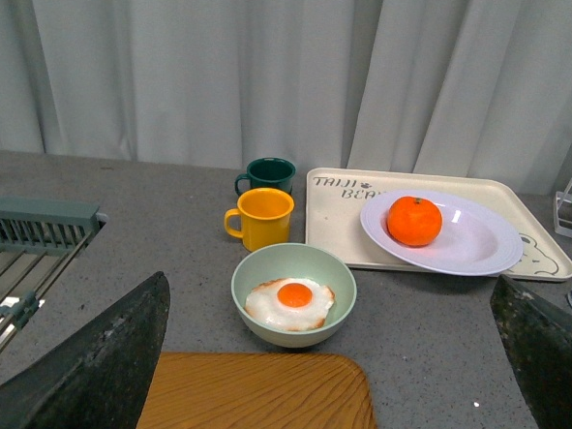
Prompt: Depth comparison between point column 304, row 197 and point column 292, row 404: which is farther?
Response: Point column 304, row 197

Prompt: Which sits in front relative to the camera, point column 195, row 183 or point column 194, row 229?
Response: Point column 194, row 229

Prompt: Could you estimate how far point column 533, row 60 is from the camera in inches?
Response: 23.4 inches

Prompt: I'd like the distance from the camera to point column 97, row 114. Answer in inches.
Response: 28.0 inches

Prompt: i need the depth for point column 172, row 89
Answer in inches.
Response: 26.6 inches

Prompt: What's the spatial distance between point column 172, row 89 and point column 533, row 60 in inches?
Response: 23.3 inches

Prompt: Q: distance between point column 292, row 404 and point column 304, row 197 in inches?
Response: 15.4 inches

